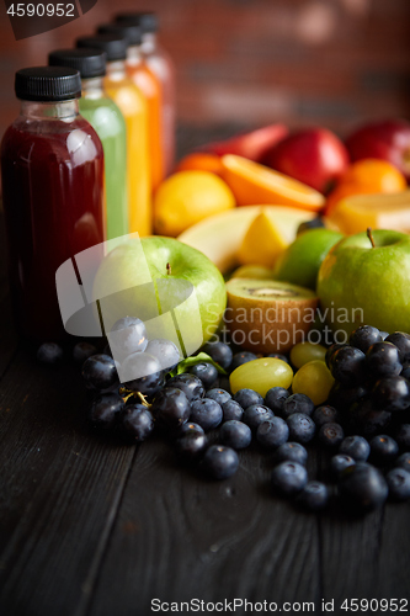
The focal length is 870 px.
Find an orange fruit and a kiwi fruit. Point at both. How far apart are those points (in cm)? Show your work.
Orange fruit: pixel (266, 185), depth ≈ 68.1 cm
Kiwi fruit: pixel (269, 314), depth ≈ 51.5 cm
Difference across the image ≈ 10.0 cm
Depth difference = 68.1 - 51.5 = 16.6 cm
Straight-line distance = sqrt(difference across the image^2 + depth difference^2) = sqrt(10.0^2 + 16.6^2) = 19.4 cm
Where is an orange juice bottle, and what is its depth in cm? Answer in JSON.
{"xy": [133, 128], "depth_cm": 62.4}
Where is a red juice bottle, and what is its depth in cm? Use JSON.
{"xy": [161, 75], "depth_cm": 73.7}
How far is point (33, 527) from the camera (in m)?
0.415
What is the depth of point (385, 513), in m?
0.422
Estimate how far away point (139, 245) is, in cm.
50.9
